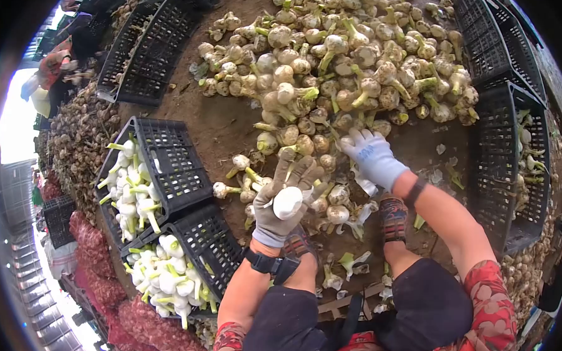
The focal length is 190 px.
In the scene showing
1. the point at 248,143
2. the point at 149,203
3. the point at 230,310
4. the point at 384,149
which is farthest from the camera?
the point at 248,143

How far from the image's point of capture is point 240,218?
61.4 cm

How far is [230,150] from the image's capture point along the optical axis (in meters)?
0.585

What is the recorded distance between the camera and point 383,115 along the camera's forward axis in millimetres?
448

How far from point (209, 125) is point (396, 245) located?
661 millimetres

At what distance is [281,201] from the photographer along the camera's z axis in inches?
12.60

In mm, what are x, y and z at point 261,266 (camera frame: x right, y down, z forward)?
(-38, 166, 329)

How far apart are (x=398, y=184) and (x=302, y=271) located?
0.959 feet

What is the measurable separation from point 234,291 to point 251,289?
3.3cm

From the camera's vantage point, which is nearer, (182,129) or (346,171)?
(346,171)

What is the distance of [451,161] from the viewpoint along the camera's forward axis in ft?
1.354

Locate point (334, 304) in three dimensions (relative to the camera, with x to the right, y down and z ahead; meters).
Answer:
(0.180, 0.442, 0.540)

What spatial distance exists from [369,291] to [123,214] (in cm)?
83.5

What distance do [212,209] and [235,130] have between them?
10.12 inches

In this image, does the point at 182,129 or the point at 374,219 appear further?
the point at 182,129

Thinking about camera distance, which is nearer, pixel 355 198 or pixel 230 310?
pixel 230 310

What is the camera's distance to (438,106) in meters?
0.365

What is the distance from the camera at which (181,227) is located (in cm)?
43.5

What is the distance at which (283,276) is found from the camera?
0.341 metres

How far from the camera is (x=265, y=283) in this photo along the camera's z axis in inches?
13.06

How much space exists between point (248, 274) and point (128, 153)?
1.494 ft

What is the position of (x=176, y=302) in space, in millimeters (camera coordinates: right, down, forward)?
(-311, 363, 413)

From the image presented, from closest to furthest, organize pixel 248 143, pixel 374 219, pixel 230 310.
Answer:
pixel 230 310 → pixel 374 219 → pixel 248 143
